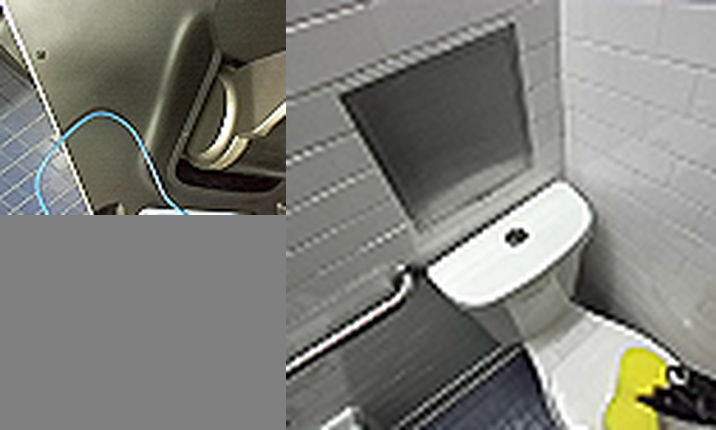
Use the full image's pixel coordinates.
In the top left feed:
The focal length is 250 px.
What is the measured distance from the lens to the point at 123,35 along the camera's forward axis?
28.8cm

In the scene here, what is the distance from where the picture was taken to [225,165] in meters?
0.273

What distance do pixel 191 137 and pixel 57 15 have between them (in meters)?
0.200

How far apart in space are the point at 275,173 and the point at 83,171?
0.778 ft

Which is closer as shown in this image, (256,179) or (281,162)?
(281,162)

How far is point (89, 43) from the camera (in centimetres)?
28.1

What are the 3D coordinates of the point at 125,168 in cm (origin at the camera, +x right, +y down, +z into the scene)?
(-2.2, 7.9, 33.0)

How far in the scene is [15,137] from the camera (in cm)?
60.8

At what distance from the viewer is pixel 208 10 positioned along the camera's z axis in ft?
1.007

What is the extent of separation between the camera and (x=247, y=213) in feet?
1.370

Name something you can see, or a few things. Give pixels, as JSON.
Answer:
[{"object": "blue cable", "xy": [134, 134]}]

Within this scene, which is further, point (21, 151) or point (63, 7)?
point (21, 151)

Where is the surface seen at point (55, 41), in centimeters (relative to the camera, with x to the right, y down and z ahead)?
(-9.1, -6.9, 27.1)

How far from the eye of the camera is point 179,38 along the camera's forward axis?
0.302 metres

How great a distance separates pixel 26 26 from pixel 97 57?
0.075 m

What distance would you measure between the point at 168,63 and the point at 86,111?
0.368 ft

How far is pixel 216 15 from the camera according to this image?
349mm
